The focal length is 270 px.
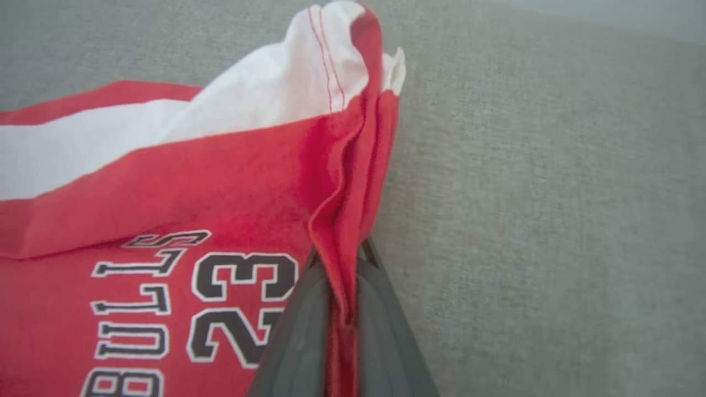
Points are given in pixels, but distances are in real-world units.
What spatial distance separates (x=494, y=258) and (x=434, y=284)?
2.5 centimetres

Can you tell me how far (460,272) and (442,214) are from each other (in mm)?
23

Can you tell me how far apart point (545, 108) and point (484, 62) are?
0.118 feet

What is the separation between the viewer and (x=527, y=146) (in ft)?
0.37

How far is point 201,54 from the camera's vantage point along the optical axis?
0.13 metres

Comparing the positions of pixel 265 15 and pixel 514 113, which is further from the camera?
pixel 265 15

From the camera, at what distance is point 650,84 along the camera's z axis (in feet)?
0.41

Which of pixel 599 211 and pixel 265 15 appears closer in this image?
pixel 599 211

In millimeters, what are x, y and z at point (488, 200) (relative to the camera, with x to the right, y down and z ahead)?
(53, -7, 106)

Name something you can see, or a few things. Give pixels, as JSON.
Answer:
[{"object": "red hem", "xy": [353, 220]}]

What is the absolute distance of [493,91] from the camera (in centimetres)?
12.2

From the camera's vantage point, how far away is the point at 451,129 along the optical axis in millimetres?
116

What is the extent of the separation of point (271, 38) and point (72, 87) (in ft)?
0.34

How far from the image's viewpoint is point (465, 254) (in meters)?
0.10

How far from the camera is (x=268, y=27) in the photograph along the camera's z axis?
0.457ft

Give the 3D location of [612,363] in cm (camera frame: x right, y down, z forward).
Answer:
(9.0, 5.1, 8.9)

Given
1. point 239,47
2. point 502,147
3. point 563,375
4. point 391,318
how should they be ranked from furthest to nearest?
point 239,47
point 502,147
point 563,375
point 391,318

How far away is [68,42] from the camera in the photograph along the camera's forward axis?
0.14 m
